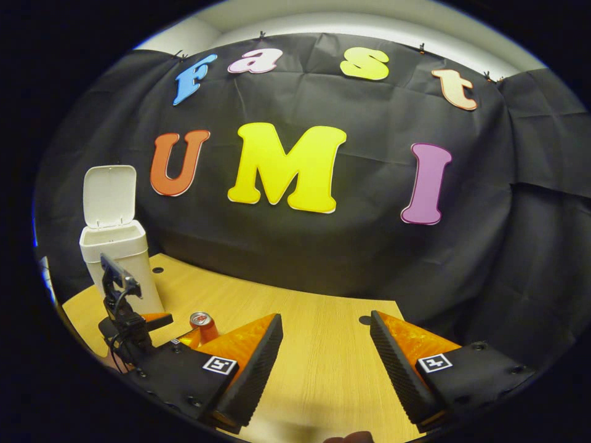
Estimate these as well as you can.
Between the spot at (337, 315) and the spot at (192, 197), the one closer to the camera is the spot at (337, 315).
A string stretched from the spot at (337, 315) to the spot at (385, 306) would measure 8.2 in.
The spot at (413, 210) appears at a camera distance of 22.2 in.
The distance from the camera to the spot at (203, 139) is 25.7 in.
